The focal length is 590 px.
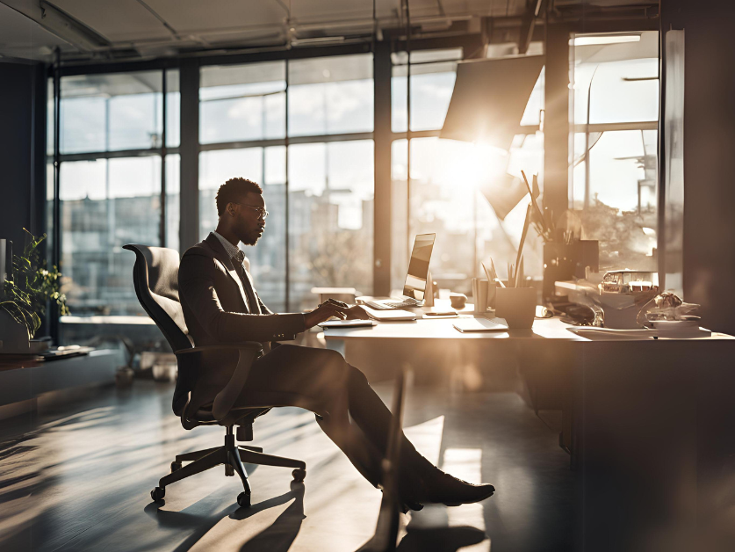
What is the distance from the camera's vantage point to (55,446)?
3.58 metres

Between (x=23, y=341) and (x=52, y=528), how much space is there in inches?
99.6

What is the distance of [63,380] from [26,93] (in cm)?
268

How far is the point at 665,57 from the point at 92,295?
6.47 m

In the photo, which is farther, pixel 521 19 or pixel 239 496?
pixel 521 19

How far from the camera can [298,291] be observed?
279 inches

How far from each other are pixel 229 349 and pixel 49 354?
3673 mm

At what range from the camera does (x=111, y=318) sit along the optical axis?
23.0ft

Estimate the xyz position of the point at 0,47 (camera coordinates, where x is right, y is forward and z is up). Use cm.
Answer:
(-212, 322, 132)

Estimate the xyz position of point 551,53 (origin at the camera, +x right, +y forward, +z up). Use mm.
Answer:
(1824, 6123, 2226)

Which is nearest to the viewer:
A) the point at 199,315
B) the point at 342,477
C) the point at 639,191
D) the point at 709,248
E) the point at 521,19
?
the point at 199,315

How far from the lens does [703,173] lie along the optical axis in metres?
3.99

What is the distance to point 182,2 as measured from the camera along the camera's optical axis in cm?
579

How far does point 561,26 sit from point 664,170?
249cm

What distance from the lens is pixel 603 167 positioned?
5142 mm

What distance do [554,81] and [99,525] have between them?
5675 millimetres

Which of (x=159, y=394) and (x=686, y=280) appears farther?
(x=159, y=394)

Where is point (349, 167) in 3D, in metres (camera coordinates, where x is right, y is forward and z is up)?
(-0.23, 6.95, 1.27)

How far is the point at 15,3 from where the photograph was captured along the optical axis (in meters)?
5.16

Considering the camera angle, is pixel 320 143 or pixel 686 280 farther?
pixel 320 143

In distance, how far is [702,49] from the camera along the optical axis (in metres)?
3.99

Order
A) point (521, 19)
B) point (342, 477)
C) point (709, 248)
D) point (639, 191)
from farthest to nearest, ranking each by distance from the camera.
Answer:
point (521, 19) → point (639, 191) → point (709, 248) → point (342, 477)

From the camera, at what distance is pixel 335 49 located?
6891 millimetres
